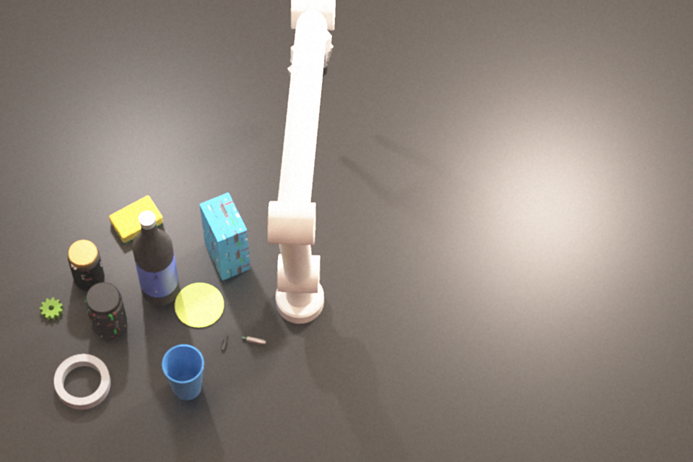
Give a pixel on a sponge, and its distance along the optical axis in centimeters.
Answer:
(130, 221), 378.6 centimeters

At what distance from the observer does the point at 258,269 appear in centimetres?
377.3

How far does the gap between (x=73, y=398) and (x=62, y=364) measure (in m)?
0.075

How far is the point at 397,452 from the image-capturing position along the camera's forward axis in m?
3.598

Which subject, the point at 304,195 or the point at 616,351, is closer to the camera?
the point at 304,195

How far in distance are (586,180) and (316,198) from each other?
55.2 centimetres

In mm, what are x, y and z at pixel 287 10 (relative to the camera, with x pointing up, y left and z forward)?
(471, 126, 4055)

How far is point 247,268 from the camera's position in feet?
12.345

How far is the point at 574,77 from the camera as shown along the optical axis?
13.062 ft

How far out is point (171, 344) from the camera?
145.58 inches

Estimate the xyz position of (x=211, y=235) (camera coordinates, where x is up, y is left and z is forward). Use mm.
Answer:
(-9, 259, 3654)

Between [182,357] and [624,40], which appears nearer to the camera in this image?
[182,357]

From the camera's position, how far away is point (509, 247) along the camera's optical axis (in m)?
3.798

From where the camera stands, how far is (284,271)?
11.615ft

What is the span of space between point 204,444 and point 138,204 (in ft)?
1.709

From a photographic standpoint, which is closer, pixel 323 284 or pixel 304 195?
pixel 304 195

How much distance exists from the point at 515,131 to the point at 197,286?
73.7cm

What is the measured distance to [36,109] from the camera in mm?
3940
